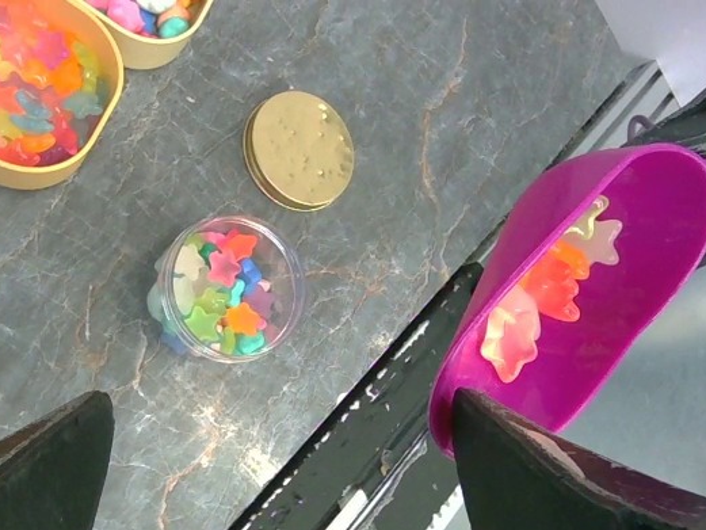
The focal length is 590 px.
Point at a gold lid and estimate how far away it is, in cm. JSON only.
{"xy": [298, 141], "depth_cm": 40.8}
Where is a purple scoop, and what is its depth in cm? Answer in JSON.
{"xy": [670, 190], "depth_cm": 17.7}
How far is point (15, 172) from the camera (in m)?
0.29
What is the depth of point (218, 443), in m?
0.37
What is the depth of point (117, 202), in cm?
35.6
